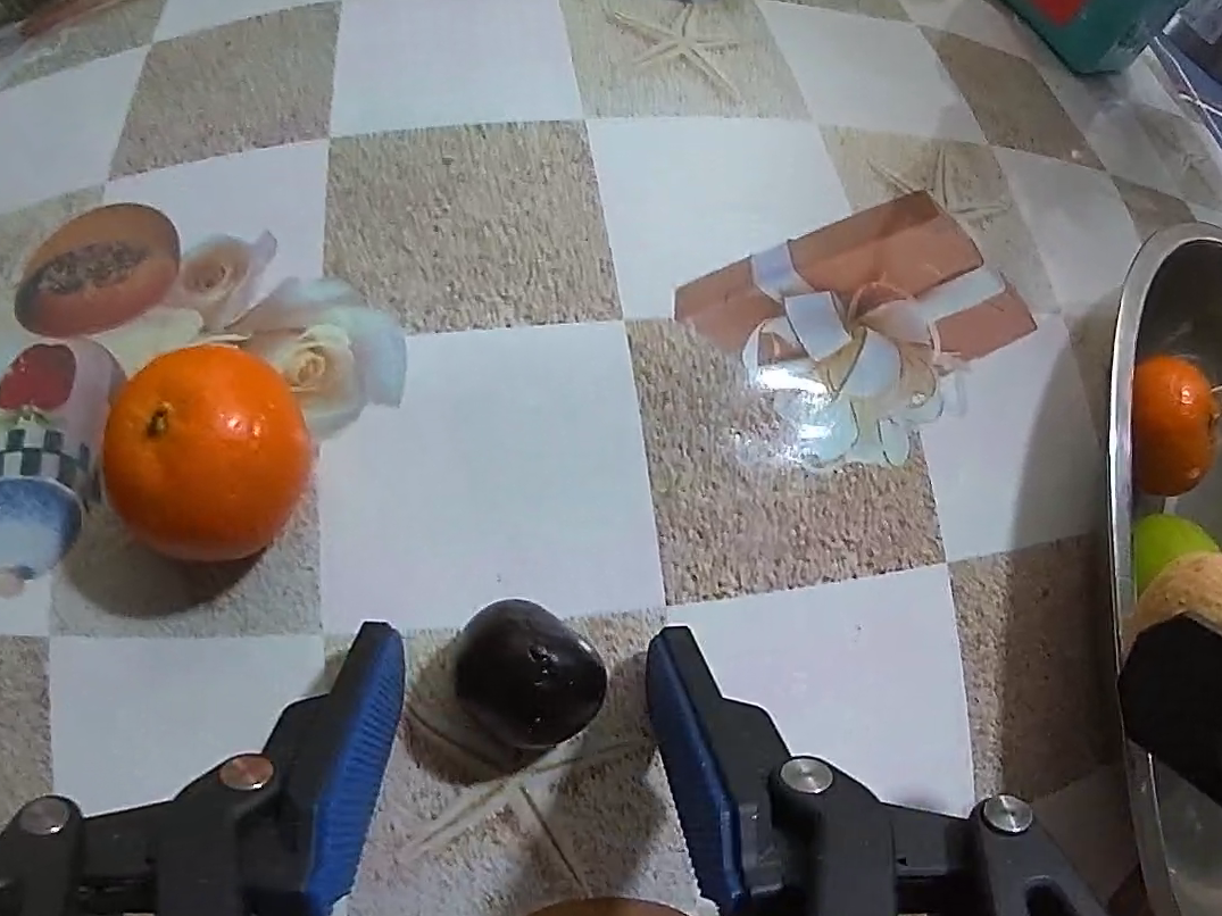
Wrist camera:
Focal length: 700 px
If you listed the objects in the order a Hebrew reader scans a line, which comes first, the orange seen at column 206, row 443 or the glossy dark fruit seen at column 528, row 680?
the glossy dark fruit
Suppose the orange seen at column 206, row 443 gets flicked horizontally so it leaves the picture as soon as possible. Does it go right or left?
left
